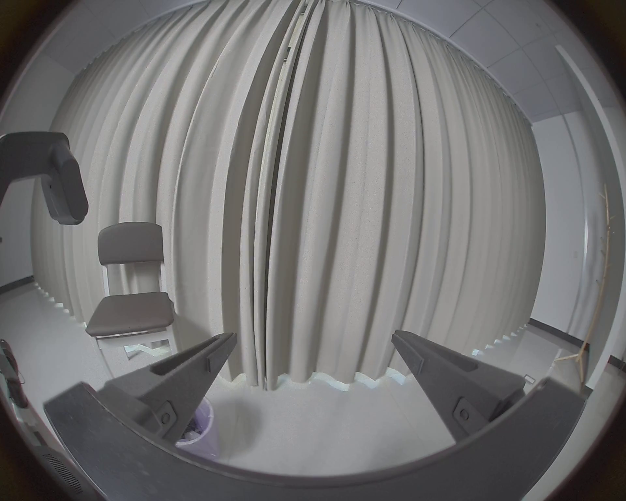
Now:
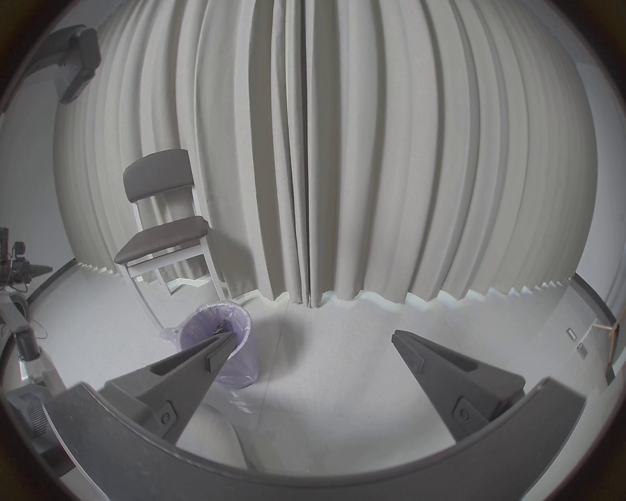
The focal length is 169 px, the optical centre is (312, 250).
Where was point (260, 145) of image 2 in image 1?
[227, 250]
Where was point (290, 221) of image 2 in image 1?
[249, 318]
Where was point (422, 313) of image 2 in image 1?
[371, 390]
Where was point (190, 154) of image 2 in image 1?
[164, 231]
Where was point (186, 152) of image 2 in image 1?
[160, 228]
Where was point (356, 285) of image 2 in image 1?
[309, 368]
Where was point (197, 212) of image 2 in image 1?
[162, 288]
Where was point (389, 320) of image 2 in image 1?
[340, 399]
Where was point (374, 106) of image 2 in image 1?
[328, 224]
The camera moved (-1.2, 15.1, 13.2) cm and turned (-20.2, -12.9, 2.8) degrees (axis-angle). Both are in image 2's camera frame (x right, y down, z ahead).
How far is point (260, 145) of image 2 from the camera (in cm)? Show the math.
In image 1: (227, 250)
Lens distortion: too large to triangulate
Depth by eye ≈ 52.8 cm
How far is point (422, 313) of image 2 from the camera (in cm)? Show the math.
In image 1: (371, 390)
Lens distortion: too large to triangulate
Depth by eye ≈ 73.1 cm
